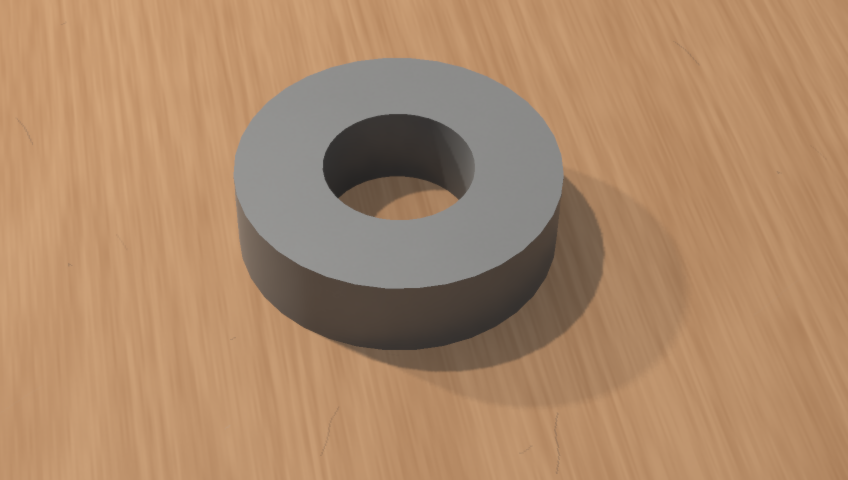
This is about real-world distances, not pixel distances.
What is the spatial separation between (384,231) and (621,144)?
0.242 ft

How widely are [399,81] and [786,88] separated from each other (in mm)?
97

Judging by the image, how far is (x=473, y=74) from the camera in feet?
1.197

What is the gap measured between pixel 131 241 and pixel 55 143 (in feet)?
0.121

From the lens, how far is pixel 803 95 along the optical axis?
1.283 feet

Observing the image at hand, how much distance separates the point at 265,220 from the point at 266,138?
0.024 metres

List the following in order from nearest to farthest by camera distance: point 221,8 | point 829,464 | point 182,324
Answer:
1. point 829,464
2. point 182,324
3. point 221,8

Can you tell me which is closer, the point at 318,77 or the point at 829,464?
the point at 829,464

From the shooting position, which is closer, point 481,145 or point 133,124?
point 481,145

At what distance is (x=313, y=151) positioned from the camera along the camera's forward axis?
0.347 m

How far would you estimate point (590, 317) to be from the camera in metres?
0.342

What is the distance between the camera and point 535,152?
13.71 inches

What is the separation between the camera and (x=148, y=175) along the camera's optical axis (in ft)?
1.208

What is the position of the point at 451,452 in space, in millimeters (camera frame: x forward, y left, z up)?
(318, -5, -41)

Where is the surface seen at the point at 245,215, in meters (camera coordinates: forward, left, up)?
(0.334, 0.036, 0.005)

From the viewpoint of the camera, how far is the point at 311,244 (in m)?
0.329

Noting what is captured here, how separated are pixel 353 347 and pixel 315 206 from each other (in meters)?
0.030

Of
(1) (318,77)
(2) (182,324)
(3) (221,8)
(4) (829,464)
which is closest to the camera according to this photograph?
(4) (829,464)

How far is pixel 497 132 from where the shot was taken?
1.155 ft

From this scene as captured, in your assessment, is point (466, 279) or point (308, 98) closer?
point (466, 279)

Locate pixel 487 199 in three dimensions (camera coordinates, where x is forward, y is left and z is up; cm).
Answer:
(33.8, -1.3, 0.8)

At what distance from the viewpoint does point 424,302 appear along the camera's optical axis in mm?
325

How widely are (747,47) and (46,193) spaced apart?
0.171 m
